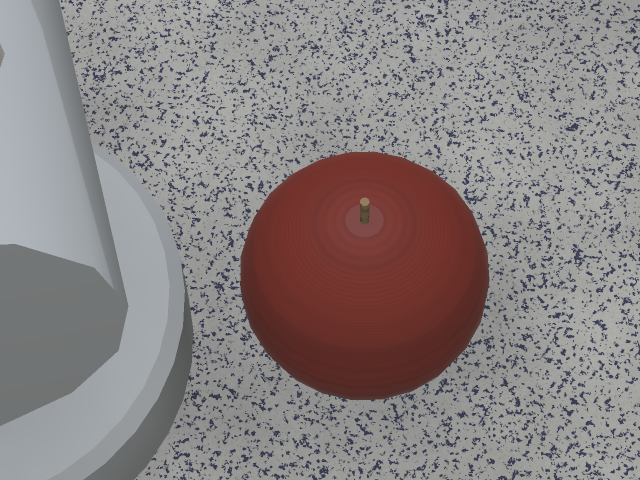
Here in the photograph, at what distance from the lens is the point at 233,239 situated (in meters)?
0.509

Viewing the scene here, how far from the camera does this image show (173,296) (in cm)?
46.3

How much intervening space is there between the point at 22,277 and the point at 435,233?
0.132m

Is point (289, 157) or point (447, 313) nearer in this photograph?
point (447, 313)

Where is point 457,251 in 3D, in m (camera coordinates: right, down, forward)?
(0.037, 0.003, 0.442)

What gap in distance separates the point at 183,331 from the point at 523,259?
0.111 metres

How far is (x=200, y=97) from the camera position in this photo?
53.5 centimetres

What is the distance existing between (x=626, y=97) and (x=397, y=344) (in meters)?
0.144

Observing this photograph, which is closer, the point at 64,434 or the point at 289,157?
the point at 64,434

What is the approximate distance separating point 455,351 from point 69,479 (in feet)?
0.365

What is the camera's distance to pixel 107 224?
0.380 metres

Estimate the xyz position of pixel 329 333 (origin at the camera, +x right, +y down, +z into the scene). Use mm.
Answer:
(3, 25, 435)

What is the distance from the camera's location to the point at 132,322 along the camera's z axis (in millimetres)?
458

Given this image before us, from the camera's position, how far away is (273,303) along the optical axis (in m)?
0.442

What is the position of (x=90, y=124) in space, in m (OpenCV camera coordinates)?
(-0.075, -0.038, 0.531)

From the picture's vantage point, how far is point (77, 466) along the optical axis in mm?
439

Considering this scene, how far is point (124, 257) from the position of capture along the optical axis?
0.468 m

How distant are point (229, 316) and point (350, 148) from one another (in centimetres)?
7.0

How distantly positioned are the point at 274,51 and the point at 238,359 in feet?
0.368

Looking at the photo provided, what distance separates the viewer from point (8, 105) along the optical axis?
0.357m
